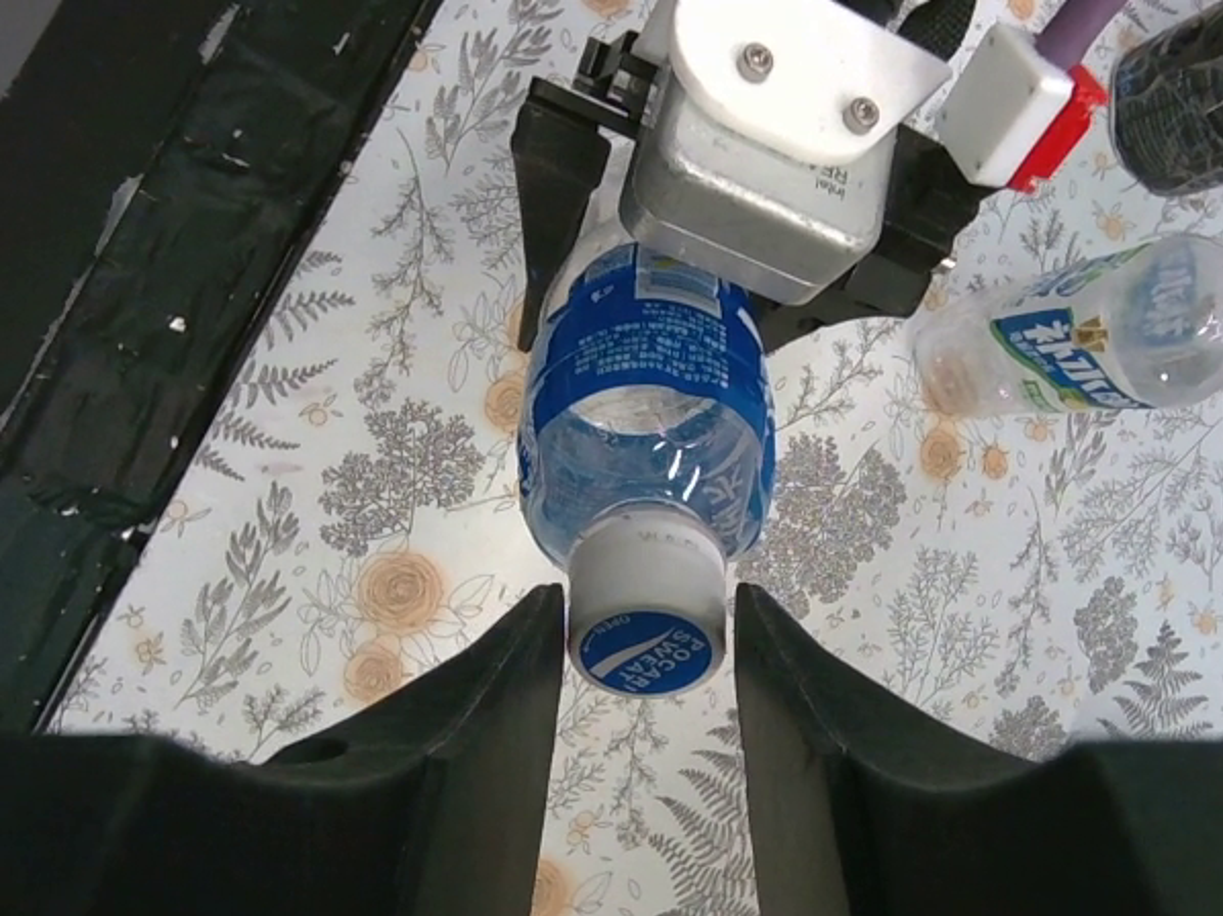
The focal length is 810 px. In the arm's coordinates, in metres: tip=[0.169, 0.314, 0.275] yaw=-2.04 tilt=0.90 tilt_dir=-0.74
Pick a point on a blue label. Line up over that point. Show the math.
Blue label: pixel (647, 653)
Going straight down, the gripper lands at: (647, 602)
Offset right in the image ≈ -0.003 m
Offset up in the image ≈ -0.008 m
Image right, in the arm's axes = (cos(yaw), sin(yaw)) = (cos(-2.04), sin(-2.04)) = (-0.452, -0.892)
Image up, in the arm's axes = (-sin(yaw), cos(yaw)) = (0.892, -0.452)
Move = offset right × image right + offset up × image up = -0.003 × (-0.452, -0.892) + (-0.008) × (0.892, -0.452) = (-0.006, 0.006) m
New position = tip + move = (0.169, 0.314) + (-0.006, 0.006) = (0.163, 0.320) m
Length of the move = √((-0.006)² + 0.006²) = 0.008 m
Lined up before the move (within 0.02 m)? 0.008 < 0.02, so yes
